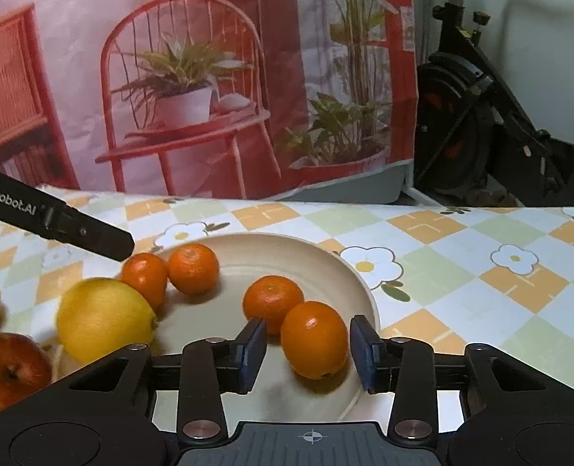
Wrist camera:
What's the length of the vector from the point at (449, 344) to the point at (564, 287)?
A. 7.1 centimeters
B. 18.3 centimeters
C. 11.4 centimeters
C.

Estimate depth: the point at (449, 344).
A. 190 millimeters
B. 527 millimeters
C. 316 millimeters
A.

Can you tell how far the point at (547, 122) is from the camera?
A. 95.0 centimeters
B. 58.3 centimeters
A.

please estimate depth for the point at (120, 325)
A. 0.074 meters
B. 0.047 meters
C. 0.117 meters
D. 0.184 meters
D.

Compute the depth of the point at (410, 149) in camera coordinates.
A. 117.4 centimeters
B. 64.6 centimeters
A.

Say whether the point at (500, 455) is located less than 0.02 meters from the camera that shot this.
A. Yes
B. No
B.

